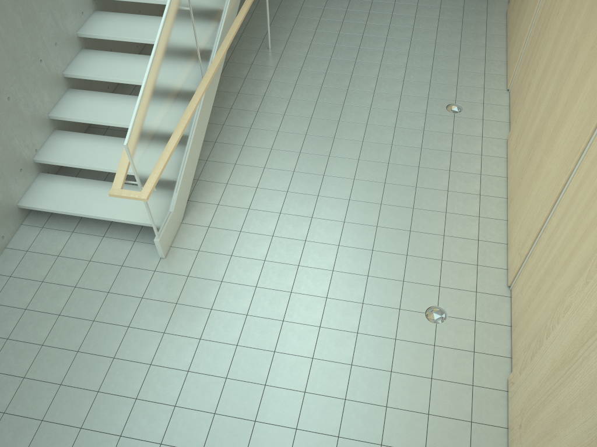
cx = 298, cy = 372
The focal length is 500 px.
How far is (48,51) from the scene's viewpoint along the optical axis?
487cm

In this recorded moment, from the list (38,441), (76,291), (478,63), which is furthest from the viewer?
(478,63)

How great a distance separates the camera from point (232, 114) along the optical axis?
5796 millimetres

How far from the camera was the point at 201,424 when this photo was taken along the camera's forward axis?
379 cm

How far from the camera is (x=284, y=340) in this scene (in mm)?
4166

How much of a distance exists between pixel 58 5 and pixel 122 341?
11.7 ft

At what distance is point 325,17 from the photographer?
22.7ft

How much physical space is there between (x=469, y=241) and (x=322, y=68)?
130 inches

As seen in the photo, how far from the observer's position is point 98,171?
531cm

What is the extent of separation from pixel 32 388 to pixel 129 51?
4789 mm

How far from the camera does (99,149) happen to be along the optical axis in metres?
4.98

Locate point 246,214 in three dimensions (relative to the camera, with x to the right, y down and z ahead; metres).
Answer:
(-0.52, -1.57, 4.94)

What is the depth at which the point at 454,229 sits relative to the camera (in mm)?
4800

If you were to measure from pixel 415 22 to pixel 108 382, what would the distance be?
21.2 feet

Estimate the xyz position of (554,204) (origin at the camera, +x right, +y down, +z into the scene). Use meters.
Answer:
(1.87, -1.22, 3.62)

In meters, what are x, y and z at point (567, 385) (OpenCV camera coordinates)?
(1.53, 0.08, 2.82)

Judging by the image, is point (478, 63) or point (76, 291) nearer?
point (76, 291)

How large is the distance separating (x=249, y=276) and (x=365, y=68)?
3.65 metres

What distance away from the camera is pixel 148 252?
4.70m

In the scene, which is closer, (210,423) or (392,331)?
(210,423)

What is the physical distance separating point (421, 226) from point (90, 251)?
126 inches

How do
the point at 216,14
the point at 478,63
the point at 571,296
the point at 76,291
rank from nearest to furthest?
the point at 571,296 → the point at 76,291 → the point at 216,14 → the point at 478,63

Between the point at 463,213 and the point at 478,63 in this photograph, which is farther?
the point at 478,63
